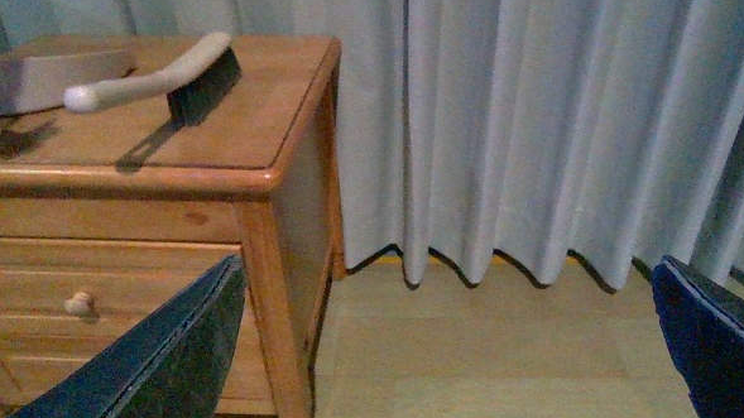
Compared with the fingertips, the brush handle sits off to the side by 25.1 cm left.
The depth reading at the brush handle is 40.4 cm.
